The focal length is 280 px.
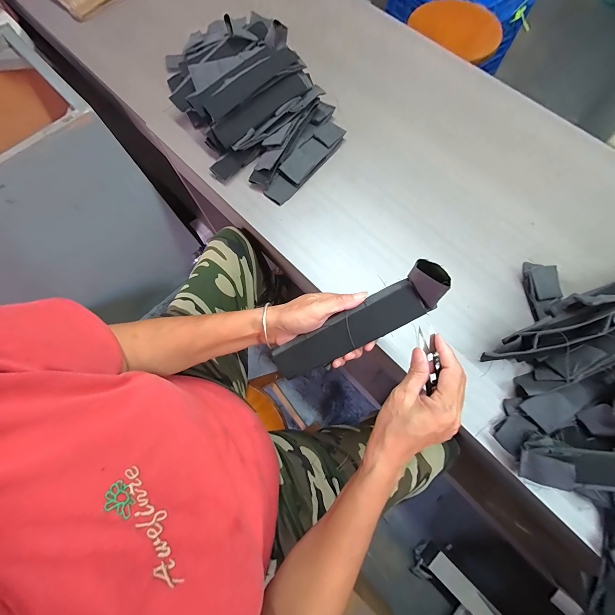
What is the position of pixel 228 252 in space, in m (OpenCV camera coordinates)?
(-0.151, -0.104, 0.543)

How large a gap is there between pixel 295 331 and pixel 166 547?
0.698ft

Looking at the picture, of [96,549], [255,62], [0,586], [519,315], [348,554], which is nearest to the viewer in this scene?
[0,586]

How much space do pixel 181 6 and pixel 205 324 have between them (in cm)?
95.5

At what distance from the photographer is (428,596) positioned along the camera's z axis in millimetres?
873

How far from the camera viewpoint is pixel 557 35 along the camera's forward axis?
1822 mm

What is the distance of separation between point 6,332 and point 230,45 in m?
0.610

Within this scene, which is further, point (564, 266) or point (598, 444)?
point (564, 266)

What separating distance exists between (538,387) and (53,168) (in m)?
0.999

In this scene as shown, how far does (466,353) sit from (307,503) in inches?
12.84

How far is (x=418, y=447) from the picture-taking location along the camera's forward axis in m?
0.281

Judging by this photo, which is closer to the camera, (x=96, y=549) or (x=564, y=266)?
(x=96, y=549)

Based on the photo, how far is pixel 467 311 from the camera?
0.456 metres

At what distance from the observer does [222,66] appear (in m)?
0.517

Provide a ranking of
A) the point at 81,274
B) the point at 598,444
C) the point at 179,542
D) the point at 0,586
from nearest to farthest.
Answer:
1. the point at 0,586
2. the point at 179,542
3. the point at 598,444
4. the point at 81,274

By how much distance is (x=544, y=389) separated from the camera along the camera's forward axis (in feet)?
1.263

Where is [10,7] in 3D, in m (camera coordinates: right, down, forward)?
(-0.803, -0.809, 0.766)

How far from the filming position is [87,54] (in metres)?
0.746

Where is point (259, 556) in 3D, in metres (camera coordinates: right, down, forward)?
(-0.044, 0.227, 0.258)

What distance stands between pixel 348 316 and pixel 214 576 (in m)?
0.252

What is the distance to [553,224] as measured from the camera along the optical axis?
19.83 inches

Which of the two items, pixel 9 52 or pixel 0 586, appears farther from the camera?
pixel 9 52

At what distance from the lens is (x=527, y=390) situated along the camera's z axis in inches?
15.64
